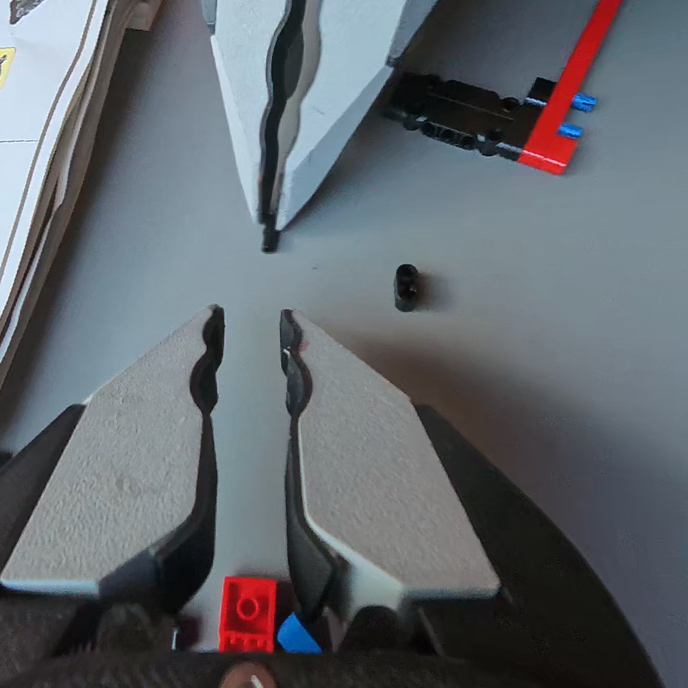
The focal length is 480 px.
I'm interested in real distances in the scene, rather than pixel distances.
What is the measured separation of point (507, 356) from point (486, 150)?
0.084 meters

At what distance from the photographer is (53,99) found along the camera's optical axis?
173 millimetres

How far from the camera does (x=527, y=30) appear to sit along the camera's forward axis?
23.4cm

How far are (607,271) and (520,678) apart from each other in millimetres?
165

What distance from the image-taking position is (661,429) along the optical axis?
0.174 metres

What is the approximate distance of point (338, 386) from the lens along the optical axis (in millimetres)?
101

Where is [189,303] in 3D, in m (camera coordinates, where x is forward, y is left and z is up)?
(0.178, 0.062, 0.015)

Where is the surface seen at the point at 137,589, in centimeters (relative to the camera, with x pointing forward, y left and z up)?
(6.0, 2.9, -3.4)

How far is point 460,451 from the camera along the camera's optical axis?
9.0cm

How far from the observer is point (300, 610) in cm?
14.4

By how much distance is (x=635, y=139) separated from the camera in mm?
215

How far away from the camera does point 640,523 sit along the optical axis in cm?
16.3

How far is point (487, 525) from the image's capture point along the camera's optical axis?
77mm

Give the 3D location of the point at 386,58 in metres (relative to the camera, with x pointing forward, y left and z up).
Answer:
(0.156, -0.009, 0.087)
